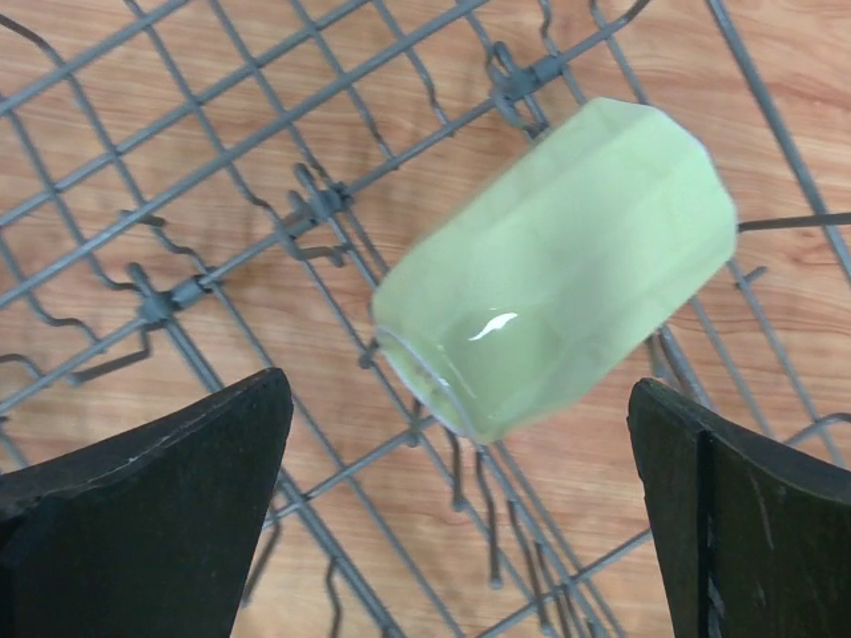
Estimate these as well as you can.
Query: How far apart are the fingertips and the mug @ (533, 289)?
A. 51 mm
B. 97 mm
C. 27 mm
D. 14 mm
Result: A. 51 mm
